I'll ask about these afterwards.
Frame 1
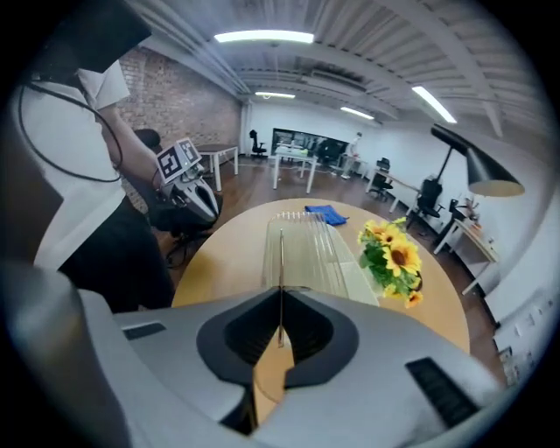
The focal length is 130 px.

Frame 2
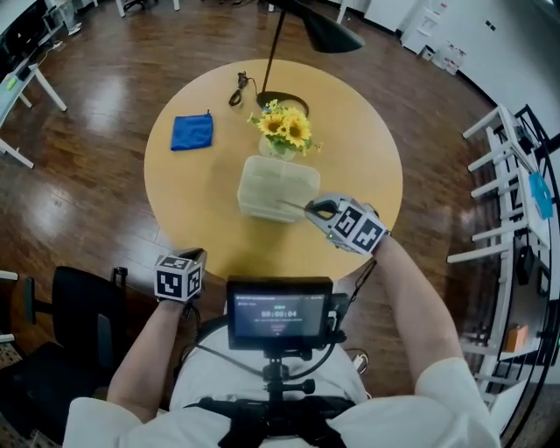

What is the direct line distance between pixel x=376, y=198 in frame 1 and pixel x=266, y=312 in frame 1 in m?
4.23 m

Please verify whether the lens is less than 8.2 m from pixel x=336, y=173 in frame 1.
yes

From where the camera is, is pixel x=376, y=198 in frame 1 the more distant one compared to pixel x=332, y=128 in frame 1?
no

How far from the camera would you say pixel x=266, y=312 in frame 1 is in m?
0.08 m

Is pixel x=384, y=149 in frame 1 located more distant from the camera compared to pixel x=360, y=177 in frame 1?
no

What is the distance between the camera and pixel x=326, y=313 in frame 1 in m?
0.06 m

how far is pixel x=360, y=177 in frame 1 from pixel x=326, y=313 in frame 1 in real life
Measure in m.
6.08 m

